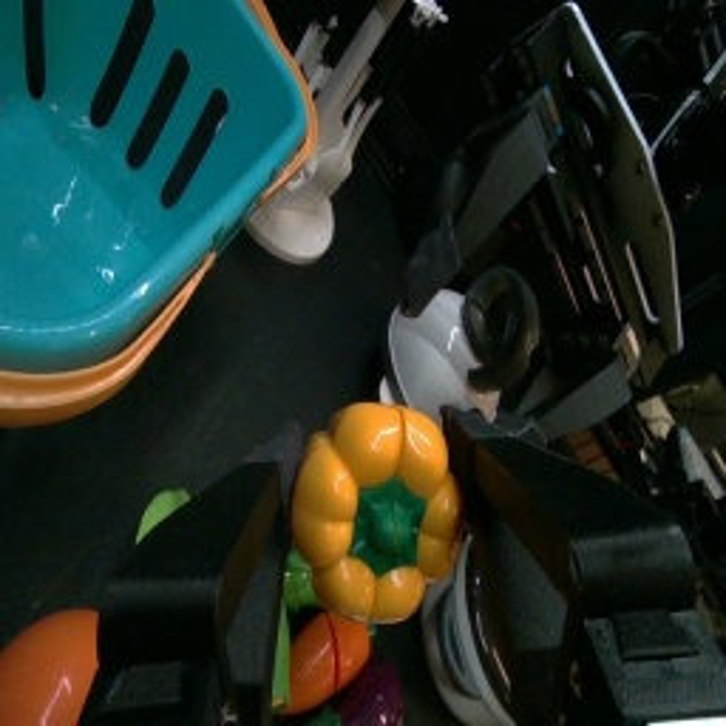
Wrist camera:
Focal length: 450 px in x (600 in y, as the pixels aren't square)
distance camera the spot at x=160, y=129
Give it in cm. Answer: Approximately 29.1 cm
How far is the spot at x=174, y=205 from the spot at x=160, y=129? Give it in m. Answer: Approximately 0.037 m
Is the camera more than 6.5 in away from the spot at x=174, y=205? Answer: Yes
